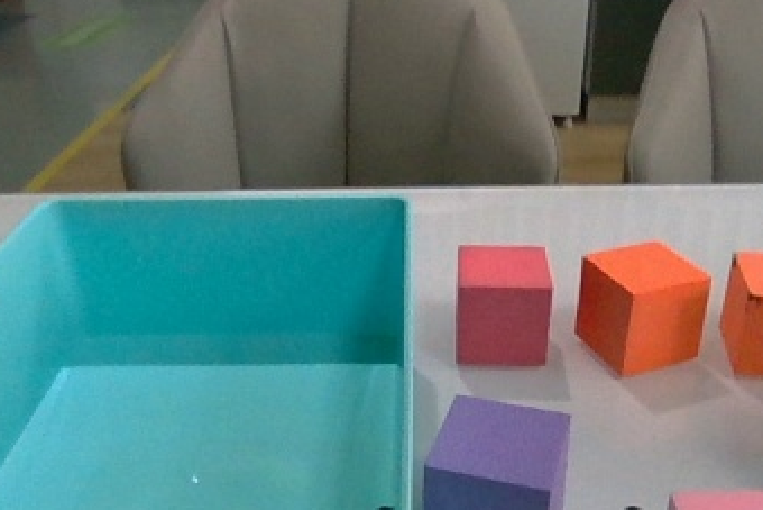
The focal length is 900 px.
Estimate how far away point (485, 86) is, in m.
0.925
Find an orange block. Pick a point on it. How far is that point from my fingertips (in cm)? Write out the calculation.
Where the fingertips would meet: pixel (479, 509), depth ≈ 10.2 cm
Orange block: pixel (642, 295), depth ≈ 54.0 cm
Ahead = object depth - fingertip depth = 54.0 - 10.2 = 43.8 cm
Right of the fingertips ≈ 13.7 cm
Down from the fingertips ≈ -3.7 cm
Distance = √(ahead² + right² + down²) = √(43.8² + 13.7² + (-3.7)²) = 46.0 cm
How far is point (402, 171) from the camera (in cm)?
99.5
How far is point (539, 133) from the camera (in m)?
0.908
